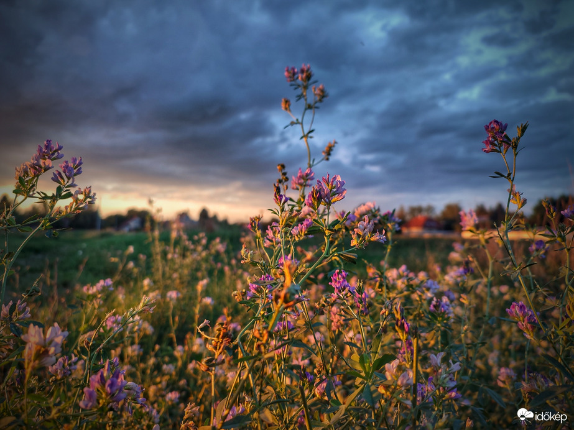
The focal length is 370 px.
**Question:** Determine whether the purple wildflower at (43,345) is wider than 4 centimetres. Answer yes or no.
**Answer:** No

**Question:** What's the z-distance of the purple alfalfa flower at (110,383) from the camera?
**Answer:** 21.0 centimetres

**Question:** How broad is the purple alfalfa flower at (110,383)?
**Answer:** 2.5 centimetres

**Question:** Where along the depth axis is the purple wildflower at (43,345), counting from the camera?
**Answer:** 20.1 centimetres

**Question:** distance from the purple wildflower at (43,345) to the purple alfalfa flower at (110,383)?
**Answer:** 4.1 centimetres

